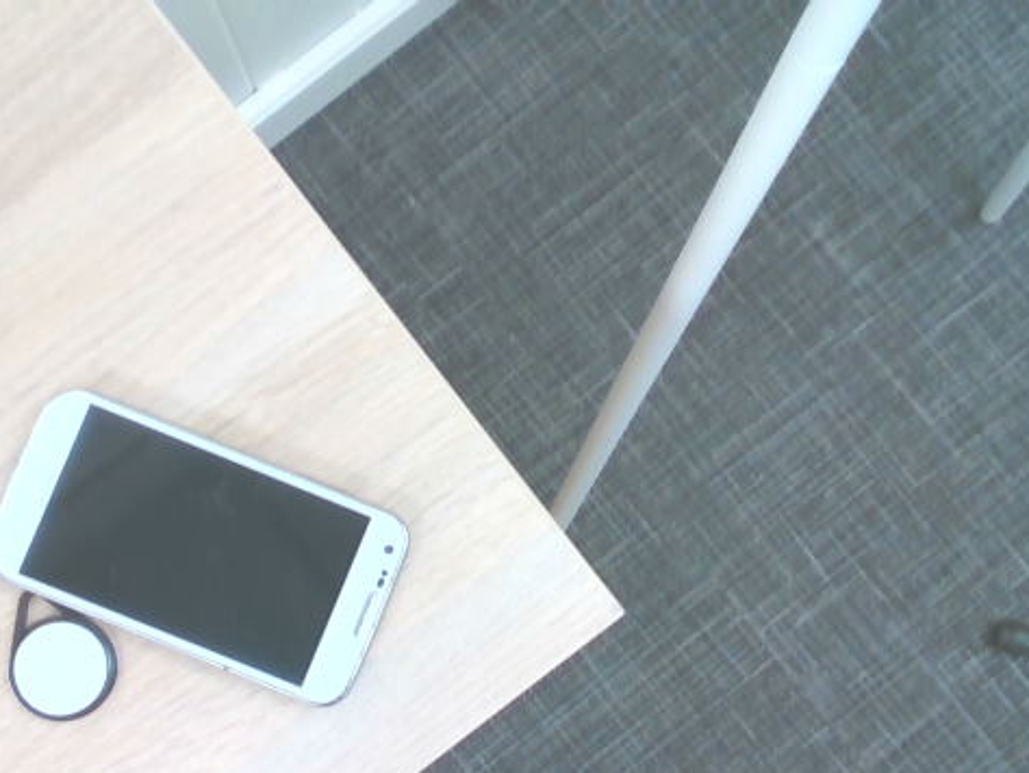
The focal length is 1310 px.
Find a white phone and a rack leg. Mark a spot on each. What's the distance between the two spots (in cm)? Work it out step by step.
White phone: at (198, 548), depth ≈ 44.2 cm
Rack leg: at (710, 261), depth ≈ 56.5 cm
Difference across the image ≈ 22.9 cm
Depth difference = 56.5 − 44.2 = 12.3 cm
Total distance = √(difference across the image² + depth difference²) = √(22.9² + 12.3²) = 26.0 cm
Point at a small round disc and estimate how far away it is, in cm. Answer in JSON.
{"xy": [59, 672], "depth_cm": 44.2}
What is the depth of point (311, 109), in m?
1.227
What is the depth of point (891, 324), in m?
1.194
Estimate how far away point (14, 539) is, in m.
0.441
